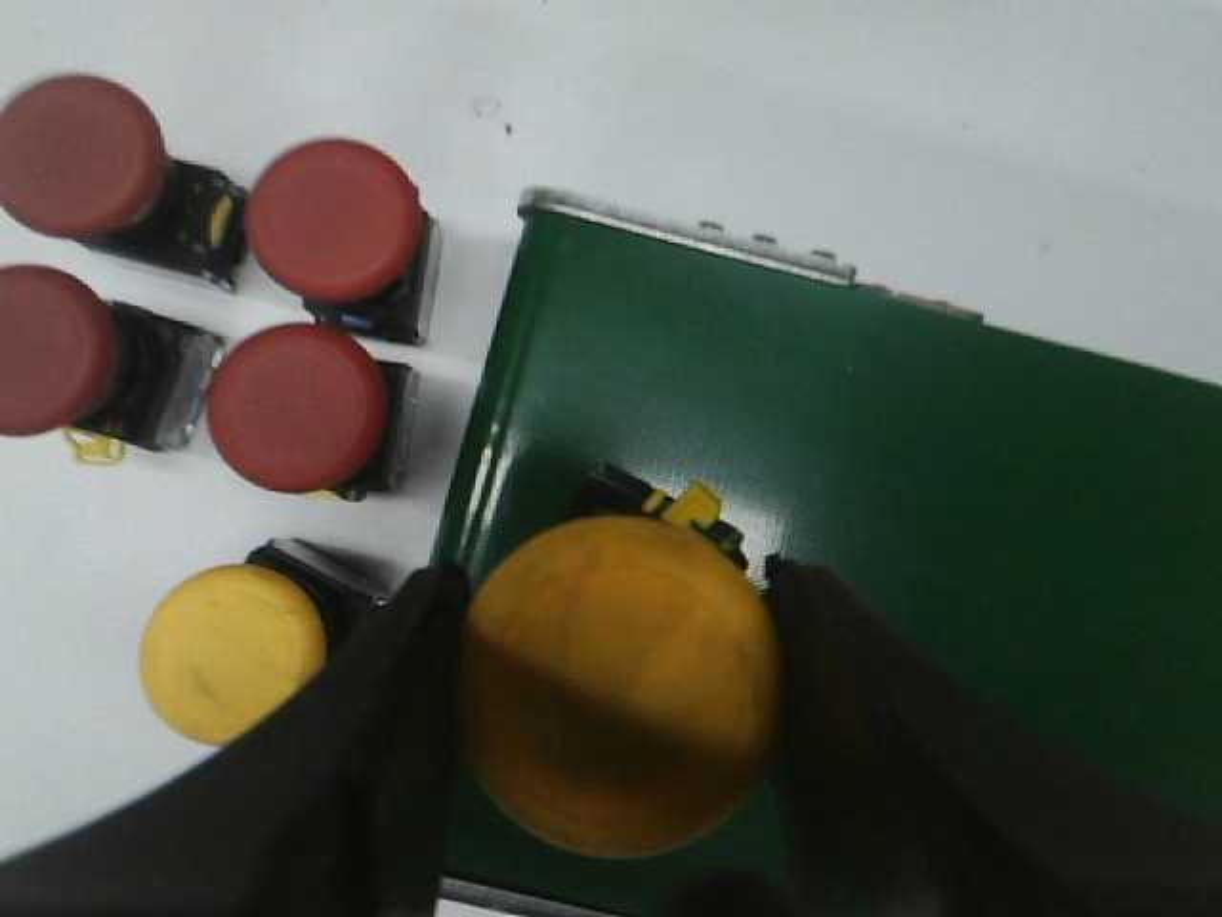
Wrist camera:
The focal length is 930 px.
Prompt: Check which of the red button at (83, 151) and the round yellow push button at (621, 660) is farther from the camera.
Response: the red button

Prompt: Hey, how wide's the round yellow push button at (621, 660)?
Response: 3.8 centimetres

